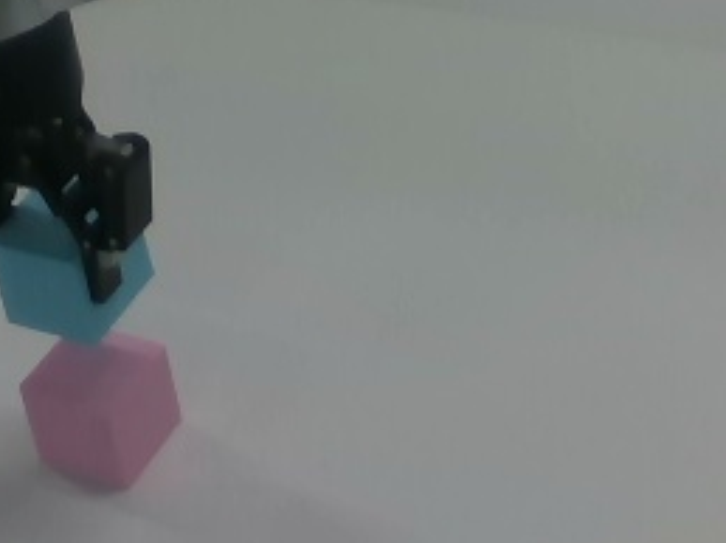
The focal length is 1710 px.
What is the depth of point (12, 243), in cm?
93.5
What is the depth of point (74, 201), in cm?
87.4
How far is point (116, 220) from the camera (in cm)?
86.1
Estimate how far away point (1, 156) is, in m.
0.879
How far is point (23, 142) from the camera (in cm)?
86.4
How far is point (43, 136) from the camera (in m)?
0.855
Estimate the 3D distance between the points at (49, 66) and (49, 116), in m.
0.027
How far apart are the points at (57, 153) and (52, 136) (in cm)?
1.0
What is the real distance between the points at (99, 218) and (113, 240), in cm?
2.6
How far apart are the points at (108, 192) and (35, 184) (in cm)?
4.2
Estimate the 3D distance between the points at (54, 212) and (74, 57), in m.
0.084
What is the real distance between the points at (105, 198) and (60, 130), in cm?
4.1
